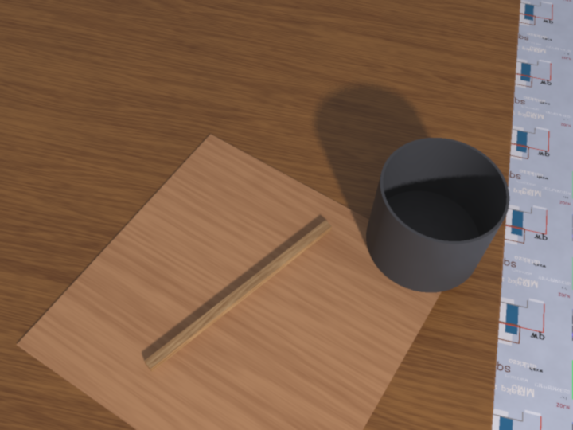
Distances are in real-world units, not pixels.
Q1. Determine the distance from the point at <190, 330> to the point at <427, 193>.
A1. 9.9 inches

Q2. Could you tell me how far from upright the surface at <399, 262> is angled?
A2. 0°

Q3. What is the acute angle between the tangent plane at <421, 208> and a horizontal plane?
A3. 0°

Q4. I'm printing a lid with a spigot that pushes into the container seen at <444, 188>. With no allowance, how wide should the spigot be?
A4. 3.9 inches

